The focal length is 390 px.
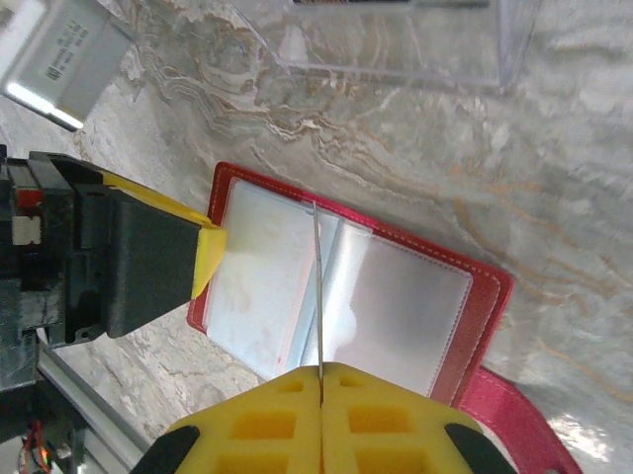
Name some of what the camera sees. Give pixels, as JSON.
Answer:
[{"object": "clear plastic box", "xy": [396, 44]}, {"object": "credit cards", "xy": [316, 286]}]

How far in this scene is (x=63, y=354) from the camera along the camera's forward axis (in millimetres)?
367

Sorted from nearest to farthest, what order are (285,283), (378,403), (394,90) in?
1. (378,403)
2. (394,90)
3. (285,283)

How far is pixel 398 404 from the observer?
2.78 inches

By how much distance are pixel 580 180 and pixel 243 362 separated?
176 mm

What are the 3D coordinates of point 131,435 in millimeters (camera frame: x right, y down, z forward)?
(-154, 164, 315)

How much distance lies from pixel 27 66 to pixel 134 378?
0.830 ft

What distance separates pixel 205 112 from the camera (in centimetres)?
22.3

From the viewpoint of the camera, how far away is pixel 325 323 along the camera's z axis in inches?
7.28

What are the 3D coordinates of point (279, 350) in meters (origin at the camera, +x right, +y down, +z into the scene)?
(-0.020, 0.058, 0.199)

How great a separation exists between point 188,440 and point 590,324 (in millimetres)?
135

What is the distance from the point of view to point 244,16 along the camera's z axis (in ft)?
0.652

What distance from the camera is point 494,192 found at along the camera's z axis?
0.144 meters

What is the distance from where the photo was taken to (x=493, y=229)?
0.145 metres

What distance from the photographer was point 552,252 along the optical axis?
0.135 metres

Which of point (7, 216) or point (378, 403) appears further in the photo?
point (7, 216)

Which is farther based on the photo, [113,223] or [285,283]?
[285,283]

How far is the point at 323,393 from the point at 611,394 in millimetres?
116
